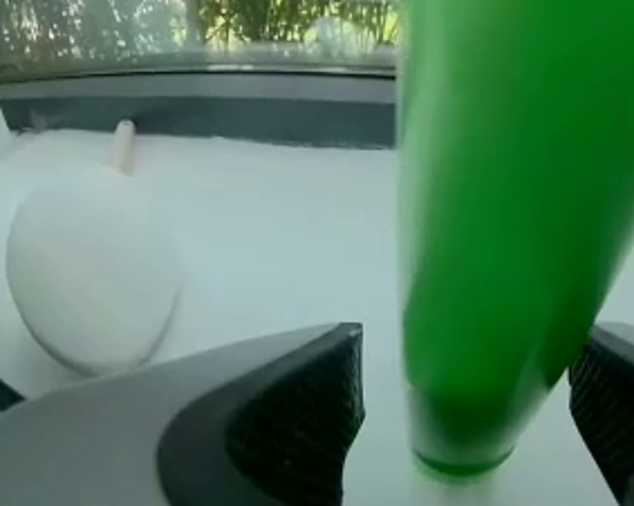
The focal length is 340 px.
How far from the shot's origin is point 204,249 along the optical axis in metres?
0.281

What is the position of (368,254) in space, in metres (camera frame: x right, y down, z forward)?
(0.035, 0.001, 0.243)

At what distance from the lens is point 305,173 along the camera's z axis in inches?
12.71

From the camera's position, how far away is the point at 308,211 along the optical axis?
287 millimetres

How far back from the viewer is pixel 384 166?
308 millimetres

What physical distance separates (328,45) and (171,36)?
0.306 m

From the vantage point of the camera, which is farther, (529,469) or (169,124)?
(169,124)

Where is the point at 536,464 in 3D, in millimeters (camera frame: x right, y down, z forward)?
(89, 108, 132)

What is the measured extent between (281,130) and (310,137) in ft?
0.109

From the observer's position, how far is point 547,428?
140 millimetres

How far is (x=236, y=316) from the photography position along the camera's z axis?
9.23 inches

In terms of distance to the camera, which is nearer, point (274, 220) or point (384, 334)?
point (384, 334)

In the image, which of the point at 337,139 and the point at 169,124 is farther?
the point at 169,124

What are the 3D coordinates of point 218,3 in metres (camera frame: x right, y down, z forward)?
(-0.195, -0.381, 0.495)

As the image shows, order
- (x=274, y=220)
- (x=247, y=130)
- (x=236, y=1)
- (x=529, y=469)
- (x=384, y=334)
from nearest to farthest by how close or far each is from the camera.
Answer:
(x=529, y=469) < (x=384, y=334) < (x=274, y=220) < (x=247, y=130) < (x=236, y=1)

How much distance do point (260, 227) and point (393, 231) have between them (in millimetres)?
104

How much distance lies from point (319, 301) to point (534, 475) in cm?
15.3

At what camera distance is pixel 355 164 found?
0.319 metres

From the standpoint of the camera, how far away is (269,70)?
0.410 meters

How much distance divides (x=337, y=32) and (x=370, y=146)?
245mm

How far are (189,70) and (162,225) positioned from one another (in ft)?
0.864

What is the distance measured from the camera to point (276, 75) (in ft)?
1.298

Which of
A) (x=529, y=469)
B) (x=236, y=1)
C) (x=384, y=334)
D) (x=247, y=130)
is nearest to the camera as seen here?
(x=529, y=469)
